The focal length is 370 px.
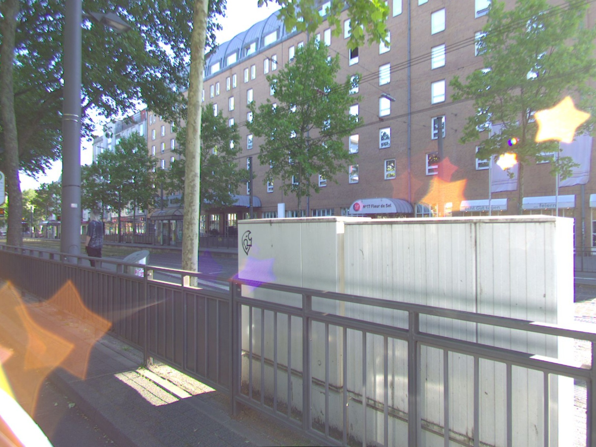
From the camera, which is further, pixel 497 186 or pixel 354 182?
pixel 354 182

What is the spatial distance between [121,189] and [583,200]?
1595 inches

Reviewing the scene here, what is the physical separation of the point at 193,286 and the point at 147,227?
2411 inches

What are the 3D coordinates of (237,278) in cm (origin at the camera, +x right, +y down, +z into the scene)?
(-208, 183, 1291)

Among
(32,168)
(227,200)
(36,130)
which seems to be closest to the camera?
(36,130)

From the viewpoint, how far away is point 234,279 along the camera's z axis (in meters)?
12.3

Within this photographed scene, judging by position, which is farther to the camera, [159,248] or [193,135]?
[159,248]

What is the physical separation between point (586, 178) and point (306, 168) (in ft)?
48.7

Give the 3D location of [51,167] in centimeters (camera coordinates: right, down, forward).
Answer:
(-2482, -550, 3777)

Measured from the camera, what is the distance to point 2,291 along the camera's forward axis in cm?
857

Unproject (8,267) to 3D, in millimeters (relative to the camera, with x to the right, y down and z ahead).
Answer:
(-6613, 977, 8603)

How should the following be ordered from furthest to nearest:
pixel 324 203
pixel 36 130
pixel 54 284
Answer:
pixel 324 203 > pixel 36 130 > pixel 54 284

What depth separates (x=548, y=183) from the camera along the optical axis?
78.5 ft

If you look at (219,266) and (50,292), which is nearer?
(50,292)

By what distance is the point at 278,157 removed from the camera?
20.4 m

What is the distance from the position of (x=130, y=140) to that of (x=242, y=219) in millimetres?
40495

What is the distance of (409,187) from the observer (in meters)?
30.7

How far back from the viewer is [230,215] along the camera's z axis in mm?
48825

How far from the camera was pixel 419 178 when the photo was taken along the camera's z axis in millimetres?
30202

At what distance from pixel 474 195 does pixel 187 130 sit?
88.7 ft

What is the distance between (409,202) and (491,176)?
8.91m

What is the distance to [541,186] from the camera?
79.5 feet

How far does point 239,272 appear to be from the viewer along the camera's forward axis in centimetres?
1473
